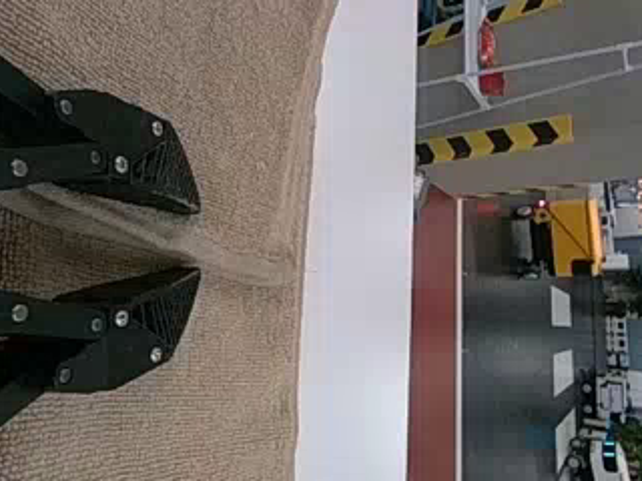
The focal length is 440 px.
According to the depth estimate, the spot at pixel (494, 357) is 3.57 meters from the camera.
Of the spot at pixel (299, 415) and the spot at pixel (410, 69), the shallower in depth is the spot at pixel (299, 415).
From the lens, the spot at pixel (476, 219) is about 3.38 meters away.
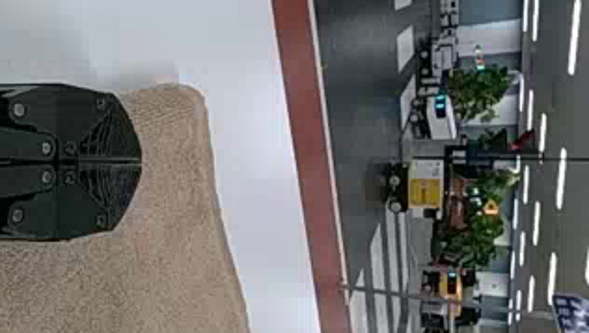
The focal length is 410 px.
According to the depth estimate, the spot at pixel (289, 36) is 2.55 meters from the camera.
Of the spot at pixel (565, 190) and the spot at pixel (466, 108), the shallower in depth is the spot at pixel (565, 190).
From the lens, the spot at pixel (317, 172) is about 3.06 meters away.
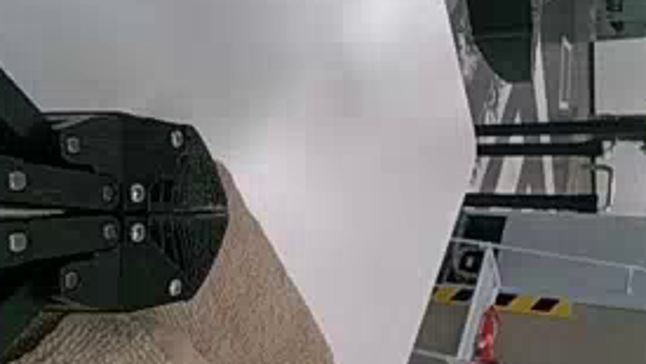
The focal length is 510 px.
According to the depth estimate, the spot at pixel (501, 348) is 2.05 meters from the camera.
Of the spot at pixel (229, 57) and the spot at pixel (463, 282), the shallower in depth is the spot at pixel (229, 57).
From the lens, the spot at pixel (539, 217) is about 2.53 meters away.
